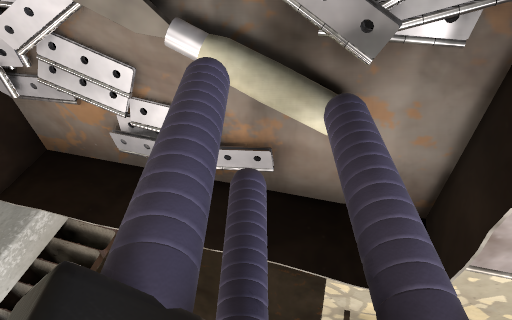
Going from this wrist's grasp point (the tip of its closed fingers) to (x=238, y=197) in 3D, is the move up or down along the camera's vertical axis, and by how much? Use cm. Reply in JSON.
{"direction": "down", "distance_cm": 3.2}

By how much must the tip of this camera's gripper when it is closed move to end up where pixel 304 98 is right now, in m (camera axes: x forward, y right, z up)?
(0.007, 0.017, 0.011)

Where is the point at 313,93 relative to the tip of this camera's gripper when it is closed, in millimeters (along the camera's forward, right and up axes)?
(7, 21, 13)

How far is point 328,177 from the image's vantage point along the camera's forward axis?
0.664 feet

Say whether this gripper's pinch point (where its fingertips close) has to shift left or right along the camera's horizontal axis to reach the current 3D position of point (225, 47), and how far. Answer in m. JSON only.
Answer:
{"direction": "left", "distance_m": 0.018}

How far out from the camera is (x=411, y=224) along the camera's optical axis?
0.076 meters

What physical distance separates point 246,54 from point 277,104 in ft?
0.085

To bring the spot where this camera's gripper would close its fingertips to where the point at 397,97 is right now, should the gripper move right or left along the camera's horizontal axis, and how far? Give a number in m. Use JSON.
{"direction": "right", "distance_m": 0.062}

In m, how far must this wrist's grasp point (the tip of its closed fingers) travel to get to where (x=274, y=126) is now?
0.046

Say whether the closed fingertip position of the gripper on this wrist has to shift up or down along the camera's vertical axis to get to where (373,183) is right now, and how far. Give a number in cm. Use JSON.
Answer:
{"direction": "down", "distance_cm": 2.3}

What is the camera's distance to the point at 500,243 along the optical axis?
0.206m

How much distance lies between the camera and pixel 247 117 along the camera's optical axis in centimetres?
18.6

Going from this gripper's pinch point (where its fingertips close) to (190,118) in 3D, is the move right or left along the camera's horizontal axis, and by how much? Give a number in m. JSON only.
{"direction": "left", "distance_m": 0.022}

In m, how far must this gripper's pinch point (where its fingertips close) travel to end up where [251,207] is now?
0.037

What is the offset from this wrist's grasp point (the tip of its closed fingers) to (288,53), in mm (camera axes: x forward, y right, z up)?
(12, 11, 33)

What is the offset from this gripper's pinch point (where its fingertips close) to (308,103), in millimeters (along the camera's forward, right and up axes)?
(7, 19, 8)

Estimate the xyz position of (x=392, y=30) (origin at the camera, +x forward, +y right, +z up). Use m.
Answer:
(0.109, 0.046, 0.043)

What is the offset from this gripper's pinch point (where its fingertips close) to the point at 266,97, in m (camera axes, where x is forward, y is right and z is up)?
(0.009, 0.000, 0.012)

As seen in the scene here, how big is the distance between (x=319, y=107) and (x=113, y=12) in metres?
0.102

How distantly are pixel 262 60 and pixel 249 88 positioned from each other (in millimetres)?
14
